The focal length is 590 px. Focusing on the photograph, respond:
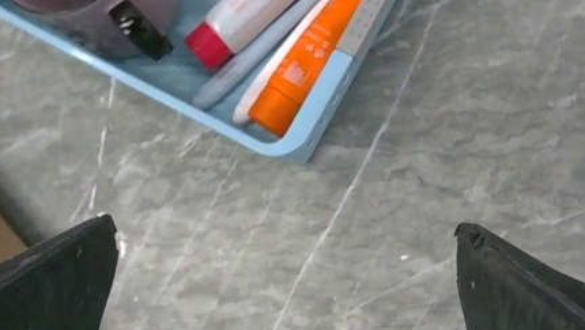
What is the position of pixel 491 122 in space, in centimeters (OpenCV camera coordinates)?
(12.2, -2.6, 36.0)

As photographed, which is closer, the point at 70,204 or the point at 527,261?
the point at 527,261

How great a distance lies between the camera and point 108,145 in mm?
409

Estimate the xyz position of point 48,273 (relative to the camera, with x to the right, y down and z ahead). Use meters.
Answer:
(-0.047, 0.021, 0.113)

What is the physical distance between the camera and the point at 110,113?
413 mm

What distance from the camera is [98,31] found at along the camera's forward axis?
35.5cm

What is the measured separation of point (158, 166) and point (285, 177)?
88mm

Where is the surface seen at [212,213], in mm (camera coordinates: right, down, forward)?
(-52, 32, 385)

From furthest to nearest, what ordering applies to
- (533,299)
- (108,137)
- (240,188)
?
(108,137)
(240,188)
(533,299)

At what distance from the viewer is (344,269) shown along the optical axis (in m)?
0.36

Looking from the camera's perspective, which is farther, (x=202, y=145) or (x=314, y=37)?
(x=202, y=145)

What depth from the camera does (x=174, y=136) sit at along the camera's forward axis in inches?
15.77

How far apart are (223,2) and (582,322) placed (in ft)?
1.07

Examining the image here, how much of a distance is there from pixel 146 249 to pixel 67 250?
0.901 ft

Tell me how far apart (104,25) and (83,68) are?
8.7cm

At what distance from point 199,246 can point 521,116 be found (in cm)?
21.8

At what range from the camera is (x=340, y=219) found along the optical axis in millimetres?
368

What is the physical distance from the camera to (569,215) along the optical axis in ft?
1.12

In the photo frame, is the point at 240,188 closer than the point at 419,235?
No

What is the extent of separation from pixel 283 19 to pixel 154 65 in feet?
0.32

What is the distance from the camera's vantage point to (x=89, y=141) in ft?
1.35

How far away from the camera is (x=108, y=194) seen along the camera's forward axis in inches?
15.84

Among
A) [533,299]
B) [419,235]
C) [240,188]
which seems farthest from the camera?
[240,188]
